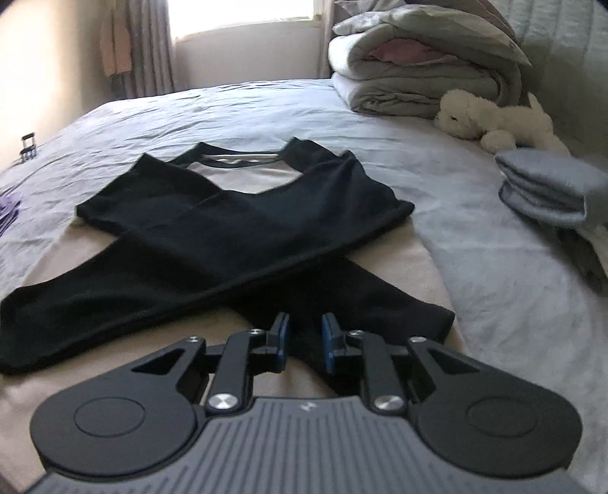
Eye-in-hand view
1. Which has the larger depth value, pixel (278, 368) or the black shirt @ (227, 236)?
The black shirt @ (227, 236)
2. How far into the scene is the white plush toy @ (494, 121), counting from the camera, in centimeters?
42.6 centimeters
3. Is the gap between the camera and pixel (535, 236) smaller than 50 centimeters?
Yes
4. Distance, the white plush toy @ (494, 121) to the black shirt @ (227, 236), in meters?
0.543 meters
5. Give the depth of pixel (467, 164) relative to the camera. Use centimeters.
37.3 centimeters
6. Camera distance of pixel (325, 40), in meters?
1.780 meters
